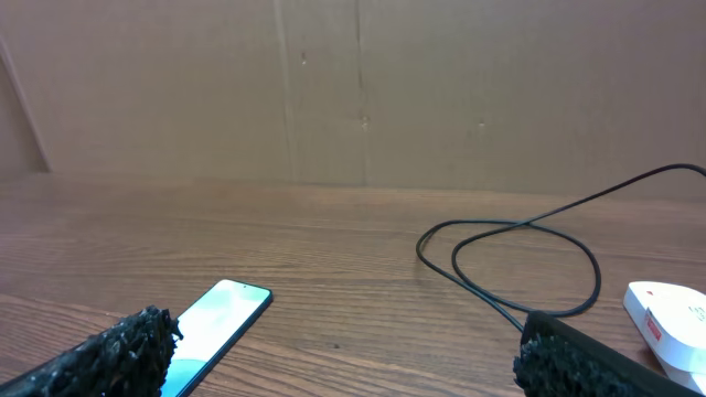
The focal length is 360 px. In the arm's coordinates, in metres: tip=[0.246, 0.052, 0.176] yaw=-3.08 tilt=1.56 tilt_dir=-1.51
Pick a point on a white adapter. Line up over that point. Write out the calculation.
White adapter: pixel (663, 297)
Where the gripper would land: below the picture
Offset right in the picture ~ 0.270 m
Offset up in the picture ~ 0.179 m
Picture right, in the arm's axes = (cos(yaw), sin(yaw)) = (cos(-3.08), sin(-3.08)) = (-0.998, -0.062)
Picture up, in the arm's axes = (-sin(yaw), cos(yaw)) = (0.062, -0.998)
Move = offset right * picture right + offset up * picture up = 0.270 * (-0.998, -0.062) + 0.179 * (0.062, -0.998) = (-0.258, -0.195) m
Target = tip + move = (0.246, 0.052) + (-0.258, -0.195) = (-0.012, -0.143) m
Distance to move = sqrt((-0.258)**2 + (-0.195)**2) = 0.323 m
Lined up already (within 0.02 m)? 0.323 >= 0.02, so no
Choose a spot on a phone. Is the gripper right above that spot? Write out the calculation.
Phone: pixel (218, 318)
Where the gripper would land: below the picture
Offset right in the picture ~ -0.146 m
Offset up in the picture ~ 0.202 m
Picture right, in the arm's axes = (cos(yaw), sin(yaw)) = (cos(-3.08), sin(-3.08)) = (-0.998, -0.062)
Picture up, in the arm's axes = (-sin(yaw), cos(yaw)) = (0.062, -0.998)
Move = offset right * picture right + offset up * picture up = -0.146 * (-0.998, -0.062) + 0.202 * (0.062, -0.998) = (0.158, -0.193) m
Target = tip + move = (0.246, 0.052) + (0.158, -0.193) = (0.404, -0.141) m
Distance to move = sqrt(0.158**2 + (-0.193)**2) = 0.249 m
Lined up (within 0.02 m)? 0.249 >= 0.02, so no
